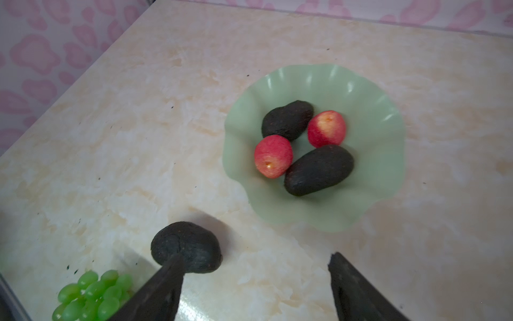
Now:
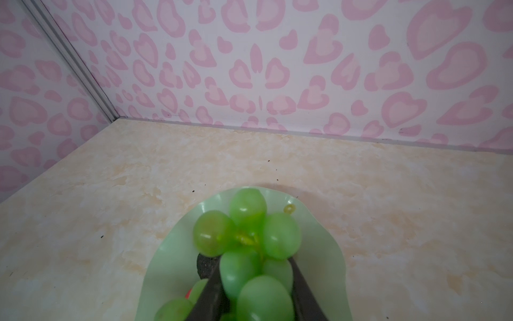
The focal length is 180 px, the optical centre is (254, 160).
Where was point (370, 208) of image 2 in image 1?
[435, 101]
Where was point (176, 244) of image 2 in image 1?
[245, 108]
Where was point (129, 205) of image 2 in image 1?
[190, 84]
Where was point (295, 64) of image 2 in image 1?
out of view
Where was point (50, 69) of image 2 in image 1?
out of view
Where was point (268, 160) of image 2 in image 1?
[328, 49]
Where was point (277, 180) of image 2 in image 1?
hidden
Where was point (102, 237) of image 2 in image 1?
[172, 107]
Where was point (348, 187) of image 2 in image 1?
[416, 80]
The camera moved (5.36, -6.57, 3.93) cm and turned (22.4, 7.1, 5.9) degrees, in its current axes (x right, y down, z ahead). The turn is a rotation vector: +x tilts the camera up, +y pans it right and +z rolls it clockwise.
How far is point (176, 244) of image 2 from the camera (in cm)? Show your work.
Match in image 1: (245, 108)
Lens distortion: small, but non-square pixels can throw off triangulation
Depth by eye ≈ 24.1 cm
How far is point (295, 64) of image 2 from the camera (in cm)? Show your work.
Match in image 1: out of view, so can't triangulate
Depth by eye ≈ 38.0 cm
